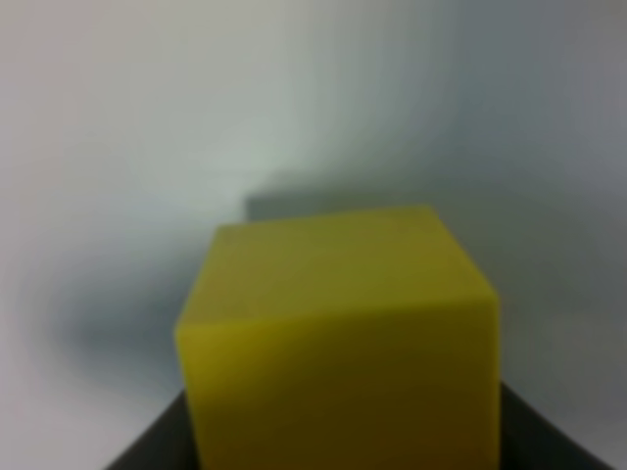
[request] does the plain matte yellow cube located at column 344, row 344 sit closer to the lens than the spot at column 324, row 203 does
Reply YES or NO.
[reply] YES
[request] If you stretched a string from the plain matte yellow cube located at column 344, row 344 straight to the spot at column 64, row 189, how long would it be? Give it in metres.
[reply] 0.08 metres
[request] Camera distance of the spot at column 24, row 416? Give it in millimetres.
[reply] 147 millimetres
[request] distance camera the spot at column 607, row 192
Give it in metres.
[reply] 0.12 metres
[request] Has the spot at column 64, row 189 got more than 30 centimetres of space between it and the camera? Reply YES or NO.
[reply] NO
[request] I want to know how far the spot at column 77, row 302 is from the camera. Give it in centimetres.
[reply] 14 centimetres
